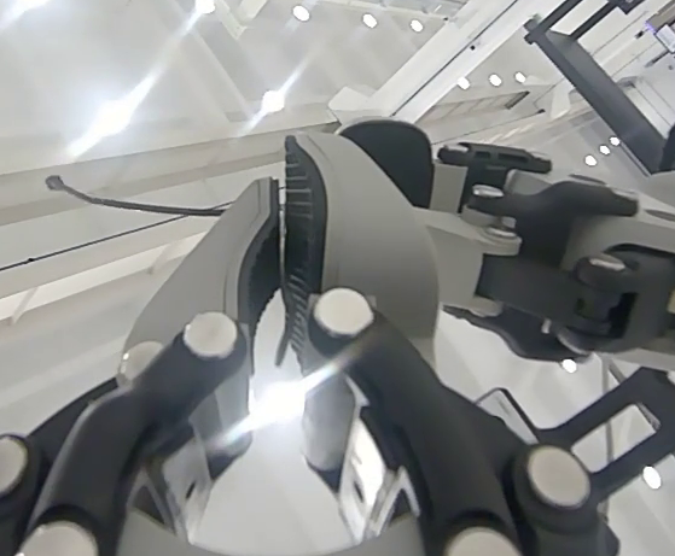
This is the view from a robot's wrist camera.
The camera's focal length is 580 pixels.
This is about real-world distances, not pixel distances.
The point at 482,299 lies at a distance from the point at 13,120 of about 5.49 m.
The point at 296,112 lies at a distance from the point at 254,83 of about 0.58 m.
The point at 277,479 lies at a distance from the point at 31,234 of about 3.35 m.
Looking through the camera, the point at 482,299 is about 0.18 m away.
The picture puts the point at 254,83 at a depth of 5.97 m.
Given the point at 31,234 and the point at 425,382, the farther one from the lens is the point at 31,234.
